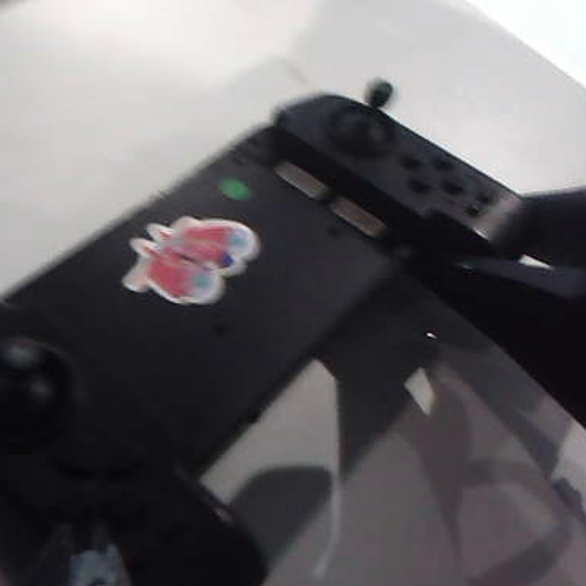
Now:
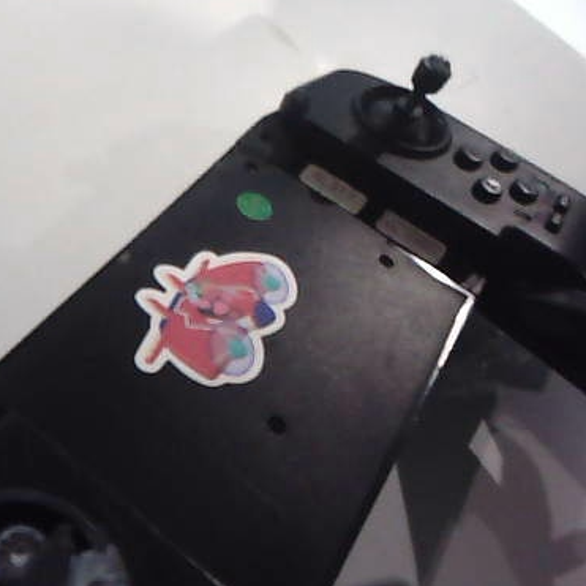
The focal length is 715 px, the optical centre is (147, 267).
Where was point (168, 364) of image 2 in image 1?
[146, 286]
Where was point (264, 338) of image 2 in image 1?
[223, 276]
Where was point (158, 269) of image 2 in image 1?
[150, 226]
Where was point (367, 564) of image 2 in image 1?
[297, 452]
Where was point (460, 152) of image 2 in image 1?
[404, 155]
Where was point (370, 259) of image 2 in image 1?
[319, 230]
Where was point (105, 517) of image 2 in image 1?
[80, 360]
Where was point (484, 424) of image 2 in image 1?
[421, 370]
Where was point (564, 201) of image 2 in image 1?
[487, 193]
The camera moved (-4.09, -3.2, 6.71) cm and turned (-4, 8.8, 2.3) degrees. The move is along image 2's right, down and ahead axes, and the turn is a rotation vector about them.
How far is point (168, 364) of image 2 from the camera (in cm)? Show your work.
Same point in image 1: (146, 286)
Lens distortion: small
With the camera's turn undone = (146, 286) rotated by (4, -8.8, -2.3) degrees = (35, 238)
Shift in x = 35 - 168 = -133 px
Pixels from centre = 35 - 147 = -112 px
Depth = (focal length * move right - pixels from centre * move ahead) / shift = (715 * (-4.09) - (-112) * 6.71) / (-133) = (-2924.35 - (-751.52)) / (-133) = -2172.83 / (-133) = 16.3 cm
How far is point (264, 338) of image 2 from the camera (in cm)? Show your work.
Same point in image 1: (223, 276)
Lens distortion: small
With the camera's turn undone = (223, 276) rotated by (4, -8.8, -2.3) degrees = (112, 225)
Shift in x = 112 - 264 = -152 px
Pixels from centre = 112 - 147 = -35 px
Depth = (focal length * move right - pixels from centre * move ahead) / shift = (715 * (-4.09) - (-35) * 6.71) / (-152) = (-2924.35 - (-234.85)) / (-152) = -2689.5 / (-152) = 17.7 cm
